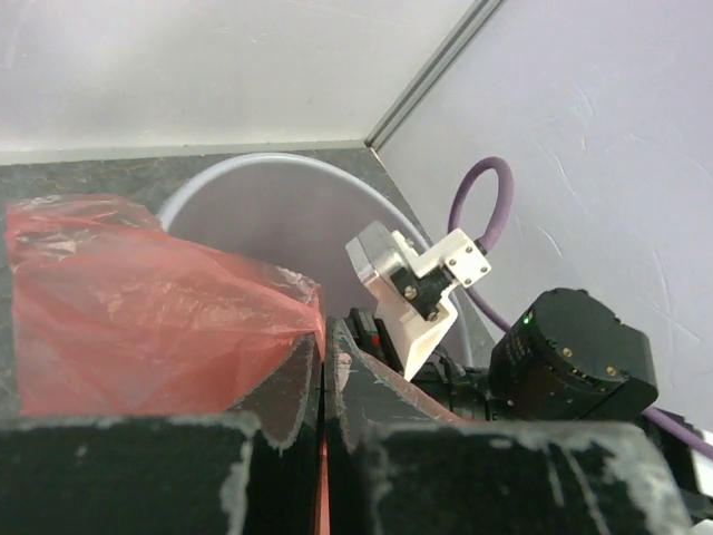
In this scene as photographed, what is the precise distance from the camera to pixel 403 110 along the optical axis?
2.958 ft

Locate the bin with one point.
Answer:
(274, 213)

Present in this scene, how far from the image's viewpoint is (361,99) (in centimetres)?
83.6

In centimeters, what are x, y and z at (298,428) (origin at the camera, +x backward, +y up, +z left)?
(-7.0, -2.4, 0.9)

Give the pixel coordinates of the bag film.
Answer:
(129, 323)

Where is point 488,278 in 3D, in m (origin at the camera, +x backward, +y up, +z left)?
(-0.861, -0.019, -0.231)

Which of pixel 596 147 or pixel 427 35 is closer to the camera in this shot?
pixel 596 147

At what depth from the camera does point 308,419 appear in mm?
77

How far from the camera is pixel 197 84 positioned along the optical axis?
0.612 m

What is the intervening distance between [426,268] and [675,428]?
20.0 centimetres

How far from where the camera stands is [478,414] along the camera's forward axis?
27.3cm

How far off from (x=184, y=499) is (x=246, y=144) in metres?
0.772

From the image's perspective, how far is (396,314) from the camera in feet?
0.798

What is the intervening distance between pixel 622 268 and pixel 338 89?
20.02 inches

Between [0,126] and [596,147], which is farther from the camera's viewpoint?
[596,147]

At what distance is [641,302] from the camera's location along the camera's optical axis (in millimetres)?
702

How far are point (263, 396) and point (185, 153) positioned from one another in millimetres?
656

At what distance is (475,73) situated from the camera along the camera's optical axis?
0.808m

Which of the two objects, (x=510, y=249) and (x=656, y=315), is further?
(x=510, y=249)
